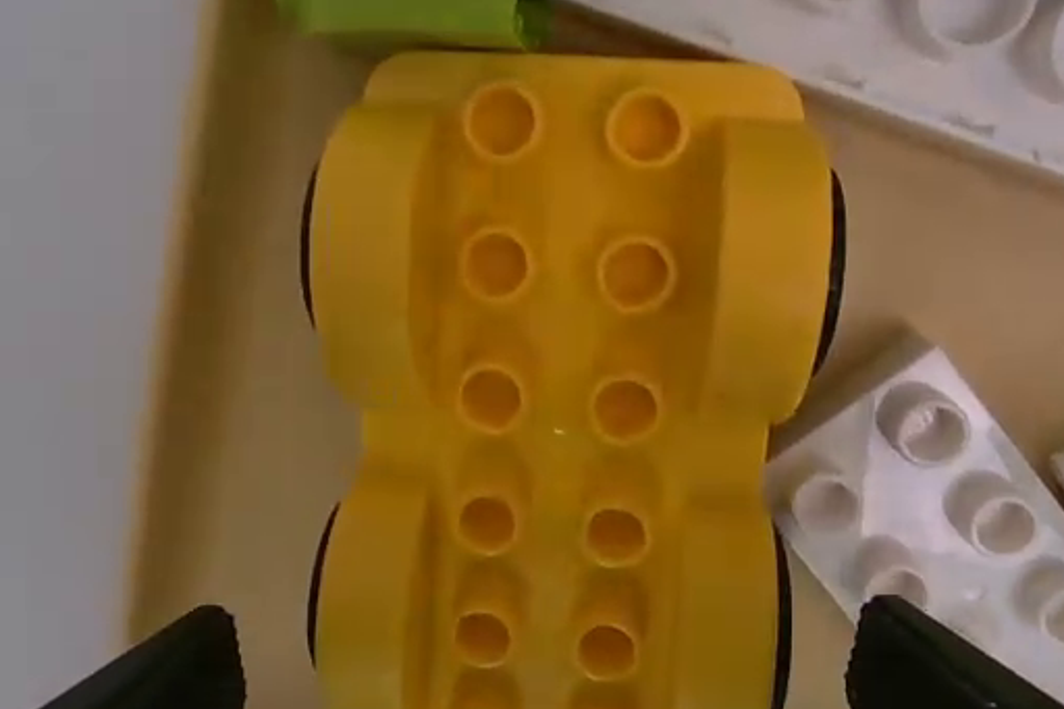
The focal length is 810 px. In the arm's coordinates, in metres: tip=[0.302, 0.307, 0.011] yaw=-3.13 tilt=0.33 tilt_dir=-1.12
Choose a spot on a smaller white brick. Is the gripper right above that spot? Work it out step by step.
Smaller white brick: pixel (986, 524)
Where the gripper would land: (581, 529)
Error right in the image ≈ 0.057 m
Error up in the image ≈ 0.007 m
Image right, in the arm's axes = (cos(yaw), sin(yaw)) = (cos(-3.13), sin(-3.13)) = (-1.000, -0.012)
Image up, in the arm's axes = (-sin(yaw), cos(yaw)) = (0.012, -1.000)
Move = error right × image right + error up × image up = 0.057 × (-1.000, -0.012) + 0.007 × (0.012, -1.000) = (-0.057, -0.008) m
Target = tip + move = (0.302, 0.307) + (-0.057, -0.008) = (0.245, 0.299) m
Distance to move = √((-0.057)² + (-0.008)²) = 0.058 m
Lined up (within 0.02 m)? 0.058 ≥ 0.02, so no
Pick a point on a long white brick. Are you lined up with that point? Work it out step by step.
Long white brick: pixel (900, 3)
Where the gripper would land: (581, 529)
Error right in the image ≈ 0.040 m
Error up in the image ≈ 0.076 m
Image right, in the arm's axes = (cos(yaw), sin(yaw)) = (cos(-3.13), sin(-3.13)) = (-1.000, -0.012)
Image up, in the arm's axes = (-sin(yaw), cos(yaw)) = (0.012, -1.000)
Move = error right × image right + error up × image up = 0.040 × (-1.000, -0.012) + 0.076 × (0.012, -1.000) = (-0.039, -0.076) m
Target = tip + move = (0.302, 0.307) + (-0.039, -0.076) = (0.263, 0.231) m
Distance to move = √((-0.039)² + (-0.076)²) = 0.085 m
Lined up (within 0.02 m)? 0.085 ≥ 0.02, so no
